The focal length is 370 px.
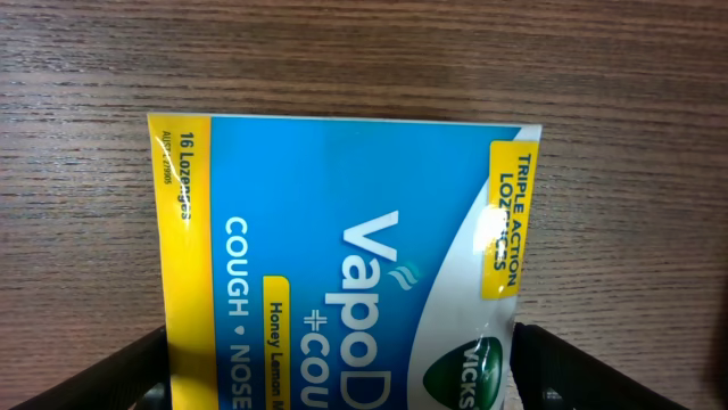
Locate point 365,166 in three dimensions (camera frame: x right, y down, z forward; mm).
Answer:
(1, -8, 78)

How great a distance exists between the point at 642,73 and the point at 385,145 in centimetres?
9.0

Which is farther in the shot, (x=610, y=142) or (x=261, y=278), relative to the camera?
(x=610, y=142)

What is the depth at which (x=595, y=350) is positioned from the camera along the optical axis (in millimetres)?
126

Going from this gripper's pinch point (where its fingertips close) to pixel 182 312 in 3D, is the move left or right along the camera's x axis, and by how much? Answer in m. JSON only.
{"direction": "left", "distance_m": 0.038}

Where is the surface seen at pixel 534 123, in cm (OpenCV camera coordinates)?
(5.2, -2.4, 11.0)

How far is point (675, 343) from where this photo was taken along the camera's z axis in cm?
12.9

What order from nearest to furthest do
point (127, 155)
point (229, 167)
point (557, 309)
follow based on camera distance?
point (229, 167) → point (127, 155) → point (557, 309)

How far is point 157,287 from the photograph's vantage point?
10.8cm

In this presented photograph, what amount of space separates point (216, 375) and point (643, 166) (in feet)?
0.45

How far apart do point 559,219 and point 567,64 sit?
0.05 meters

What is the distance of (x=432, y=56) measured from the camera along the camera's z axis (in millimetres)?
104

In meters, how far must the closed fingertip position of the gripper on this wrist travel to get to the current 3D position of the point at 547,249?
0.07

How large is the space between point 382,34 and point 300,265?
0.218ft

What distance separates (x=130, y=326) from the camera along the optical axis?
0.11 m

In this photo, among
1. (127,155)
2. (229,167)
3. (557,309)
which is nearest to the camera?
(229,167)

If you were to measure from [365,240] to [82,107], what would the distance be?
0.09m

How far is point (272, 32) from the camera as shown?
3.88 inches

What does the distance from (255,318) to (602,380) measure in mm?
67

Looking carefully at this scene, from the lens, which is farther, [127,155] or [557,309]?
[557,309]

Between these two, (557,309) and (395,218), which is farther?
(557,309)

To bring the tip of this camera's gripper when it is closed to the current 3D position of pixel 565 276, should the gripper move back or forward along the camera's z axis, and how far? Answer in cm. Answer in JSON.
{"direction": "forward", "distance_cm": 2.5}

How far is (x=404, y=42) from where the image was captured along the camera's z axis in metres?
0.10

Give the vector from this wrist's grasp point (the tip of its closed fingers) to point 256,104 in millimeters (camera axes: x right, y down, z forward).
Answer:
(-28, -62, 6)

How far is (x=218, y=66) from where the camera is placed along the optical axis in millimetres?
99

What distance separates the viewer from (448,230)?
0.08 meters

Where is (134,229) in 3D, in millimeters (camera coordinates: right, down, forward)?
(-65, 7, 105)
